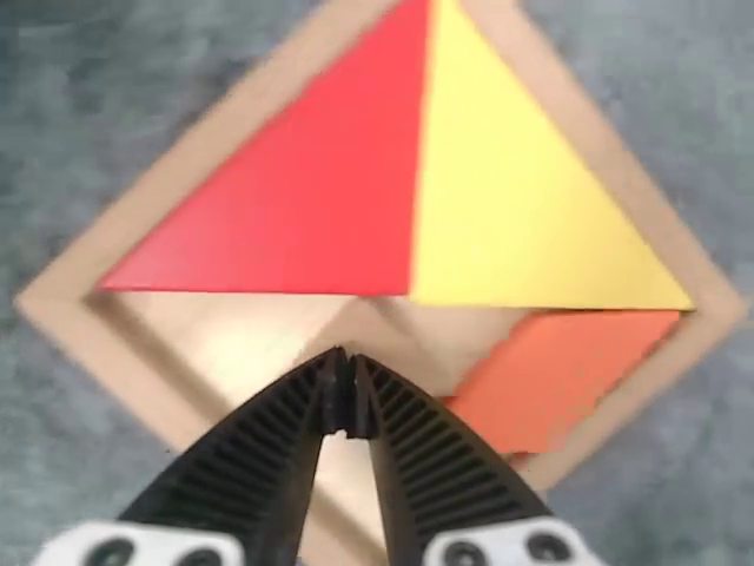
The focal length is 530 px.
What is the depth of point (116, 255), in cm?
11.6
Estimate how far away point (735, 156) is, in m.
0.131
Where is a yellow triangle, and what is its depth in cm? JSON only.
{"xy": [520, 229], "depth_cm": 12.4}
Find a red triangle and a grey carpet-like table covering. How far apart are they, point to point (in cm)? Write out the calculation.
Red triangle: pixel (308, 211), depth: about 11.9 cm
Grey carpet-like table covering: pixel (106, 79), depth: about 11.7 cm
Difference across the image: about 5.2 cm
Depth difference = 11.9 - 11.7 = 0.2 cm
Total distance = sqrt(difference across the image^2 + depth difference^2) = sqrt(5.2^2 + 0.2^2) = 5.2 cm
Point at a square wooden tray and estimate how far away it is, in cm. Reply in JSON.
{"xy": [182, 356], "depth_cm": 12.8}
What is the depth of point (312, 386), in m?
0.111
